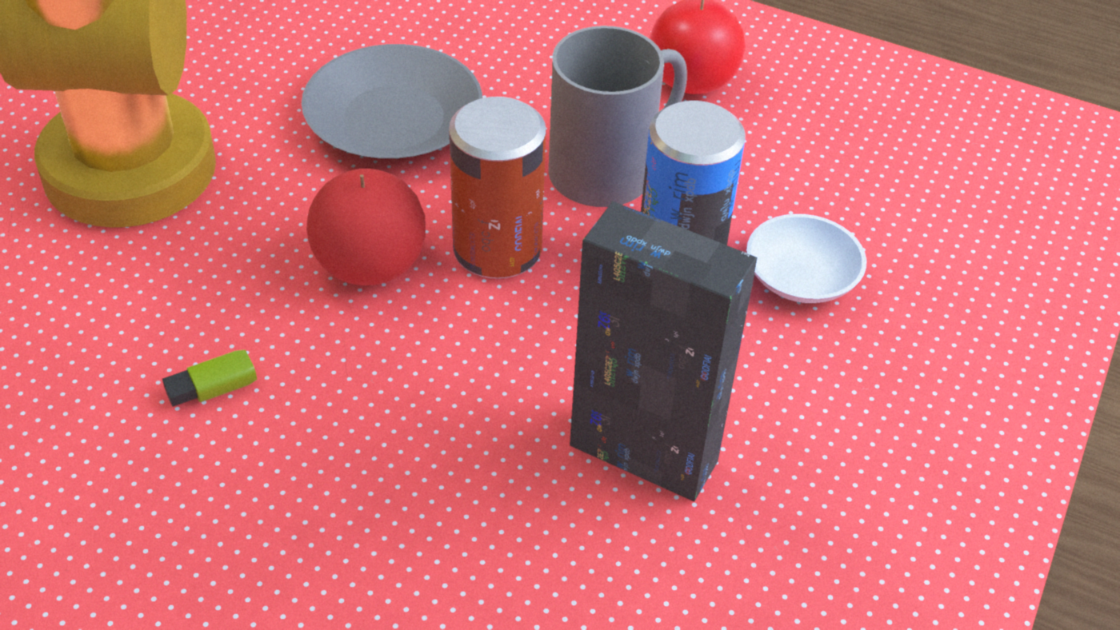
Estimate the real-world distance between the plug at pixel column 210, row 378 and the box at pixel column 657, row 347.
0.313 meters
Find the distance between the box at pixel column 657, row 347 and the camera.
0.818 meters
I need the actual distance from the mug at pixel column 606, row 121 to point column 199, row 65, not the on-screen one.
0.381 meters
What is the true 3D distance from the can at pixel column 497, row 186 to point column 439, row 169?
0.162 meters
Estimate depth: the plug at pixel column 210, row 378.
0.936 meters
Determine whether the can at pixel column 497, row 186 or point column 439, row 169 is closer to the camera.
The can at pixel column 497, row 186
